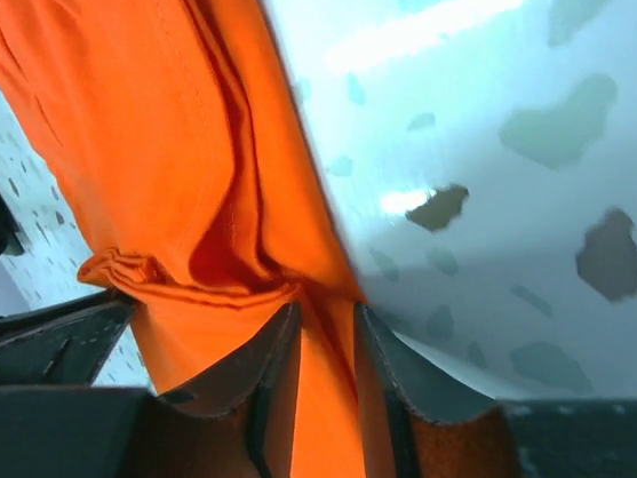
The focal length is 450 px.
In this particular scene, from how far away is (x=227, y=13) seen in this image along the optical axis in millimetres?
126

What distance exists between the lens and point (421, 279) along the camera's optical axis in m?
0.128

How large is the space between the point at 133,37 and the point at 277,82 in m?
0.064

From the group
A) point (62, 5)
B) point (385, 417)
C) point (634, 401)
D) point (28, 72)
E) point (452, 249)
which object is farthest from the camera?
point (28, 72)

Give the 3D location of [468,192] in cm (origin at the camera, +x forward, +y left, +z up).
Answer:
(10.5, -3.5, 1.1)

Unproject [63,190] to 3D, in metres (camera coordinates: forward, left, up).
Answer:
(0.280, 0.157, 0.030)

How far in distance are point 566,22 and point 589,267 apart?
0.049 metres

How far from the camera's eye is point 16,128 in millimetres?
313

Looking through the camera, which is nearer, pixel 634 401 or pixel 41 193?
pixel 634 401

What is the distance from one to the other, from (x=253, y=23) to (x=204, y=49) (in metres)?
0.019

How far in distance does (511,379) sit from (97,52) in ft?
0.608

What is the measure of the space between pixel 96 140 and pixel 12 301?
63.3 centimetres

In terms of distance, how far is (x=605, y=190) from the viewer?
85mm

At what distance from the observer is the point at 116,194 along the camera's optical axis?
0.709 ft

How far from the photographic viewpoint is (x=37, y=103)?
242 millimetres

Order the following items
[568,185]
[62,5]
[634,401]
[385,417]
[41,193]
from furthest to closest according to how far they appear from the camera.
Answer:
[41,193]
[62,5]
[568,185]
[385,417]
[634,401]

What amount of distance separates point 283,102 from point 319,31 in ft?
0.075

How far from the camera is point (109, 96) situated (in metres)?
0.184

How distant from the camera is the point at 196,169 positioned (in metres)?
0.165

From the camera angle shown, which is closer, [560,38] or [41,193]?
[560,38]

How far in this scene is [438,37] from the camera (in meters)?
0.093

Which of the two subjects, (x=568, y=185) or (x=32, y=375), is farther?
(x=32, y=375)

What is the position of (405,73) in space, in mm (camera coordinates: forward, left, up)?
(102, -20, 37)
